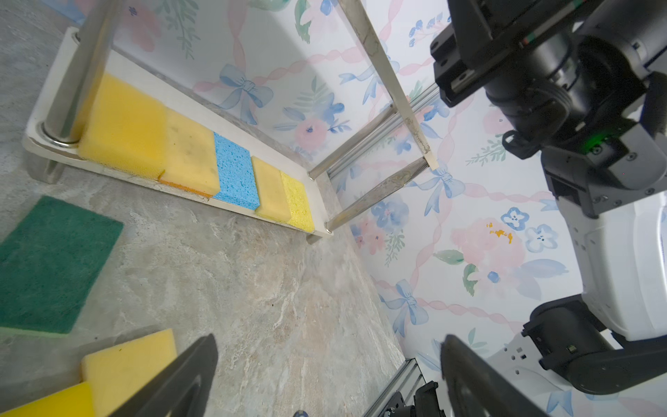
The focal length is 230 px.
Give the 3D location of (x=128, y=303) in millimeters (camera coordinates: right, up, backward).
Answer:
(-224, -94, -262)

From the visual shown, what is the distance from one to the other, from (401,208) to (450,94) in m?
0.700

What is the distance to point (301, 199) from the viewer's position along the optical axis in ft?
1.709

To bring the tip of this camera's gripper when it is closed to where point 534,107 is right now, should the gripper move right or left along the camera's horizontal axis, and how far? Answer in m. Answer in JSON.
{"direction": "right", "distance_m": 0.175}

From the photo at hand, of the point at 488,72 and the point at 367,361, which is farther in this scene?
the point at 367,361

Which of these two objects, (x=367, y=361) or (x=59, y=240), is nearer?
(x=59, y=240)

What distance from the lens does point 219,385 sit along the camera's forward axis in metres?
0.291

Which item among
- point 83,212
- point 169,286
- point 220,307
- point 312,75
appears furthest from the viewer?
point 312,75

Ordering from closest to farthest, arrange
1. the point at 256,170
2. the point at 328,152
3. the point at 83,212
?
the point at 83,212 → the point at 256,170 → the point at 328,152

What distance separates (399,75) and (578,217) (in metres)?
0.681

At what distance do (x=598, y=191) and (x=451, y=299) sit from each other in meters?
0.609

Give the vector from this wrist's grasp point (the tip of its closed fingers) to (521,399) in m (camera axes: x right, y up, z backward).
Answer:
(0.053, 0.005, 0.032)

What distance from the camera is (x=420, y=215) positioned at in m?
0.831

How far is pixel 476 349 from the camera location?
68.3cm

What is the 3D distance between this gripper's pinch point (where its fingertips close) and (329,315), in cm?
46.5

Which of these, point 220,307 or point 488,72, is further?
point 220,307

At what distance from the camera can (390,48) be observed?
0.678 m

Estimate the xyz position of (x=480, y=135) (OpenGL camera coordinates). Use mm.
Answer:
(501, 242, -763)

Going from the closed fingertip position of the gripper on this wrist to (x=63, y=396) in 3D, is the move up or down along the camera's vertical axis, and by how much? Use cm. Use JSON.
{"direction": "down", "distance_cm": 7.8}

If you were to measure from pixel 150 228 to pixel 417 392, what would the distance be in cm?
54.2

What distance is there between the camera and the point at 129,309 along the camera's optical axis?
0.260 meters

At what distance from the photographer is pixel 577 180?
21.9cm

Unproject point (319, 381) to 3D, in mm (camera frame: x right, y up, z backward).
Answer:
(-15, -279, -418)

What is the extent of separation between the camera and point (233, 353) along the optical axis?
323 millimetres

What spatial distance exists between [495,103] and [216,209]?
422mm

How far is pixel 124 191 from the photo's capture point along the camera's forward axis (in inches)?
12.43

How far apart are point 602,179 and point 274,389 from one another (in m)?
0.442
